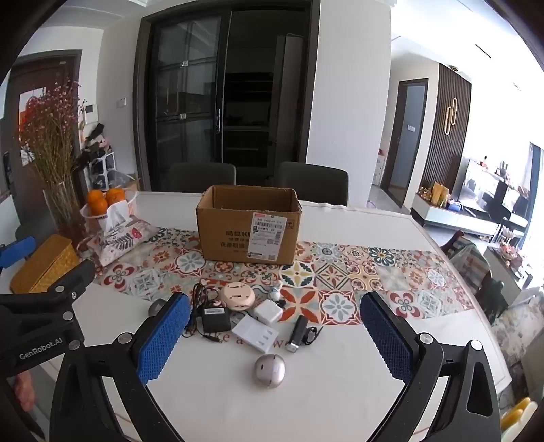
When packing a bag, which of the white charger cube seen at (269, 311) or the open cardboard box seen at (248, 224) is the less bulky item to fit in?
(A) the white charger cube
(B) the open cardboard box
(A) the white charger cube

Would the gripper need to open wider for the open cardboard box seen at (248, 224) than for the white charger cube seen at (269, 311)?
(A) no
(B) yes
(B) yes

